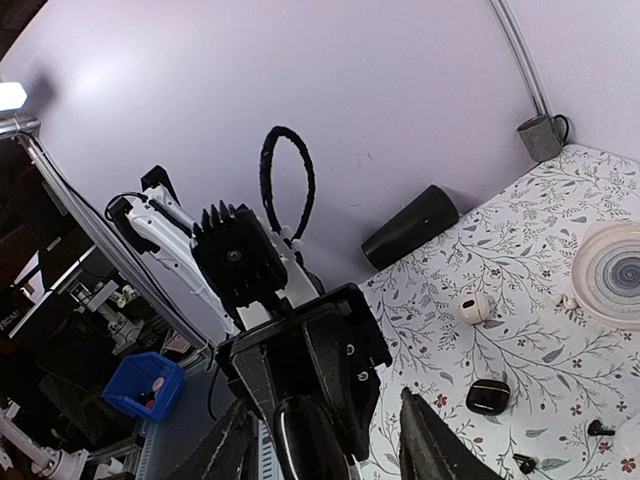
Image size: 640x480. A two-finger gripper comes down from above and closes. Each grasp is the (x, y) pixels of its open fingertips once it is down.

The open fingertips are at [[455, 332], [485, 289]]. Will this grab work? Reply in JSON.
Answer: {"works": true}

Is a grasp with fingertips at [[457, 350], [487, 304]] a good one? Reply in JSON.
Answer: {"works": false, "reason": "finger_hits_object"}

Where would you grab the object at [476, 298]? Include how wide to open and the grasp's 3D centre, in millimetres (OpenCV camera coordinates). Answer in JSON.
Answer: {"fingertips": [[456, 320], [495, 302]], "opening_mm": 66, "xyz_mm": [234, 111, 473]}

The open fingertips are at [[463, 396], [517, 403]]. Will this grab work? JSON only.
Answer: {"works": true}

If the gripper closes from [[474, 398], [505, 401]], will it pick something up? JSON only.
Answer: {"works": false, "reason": "too_narrow"}

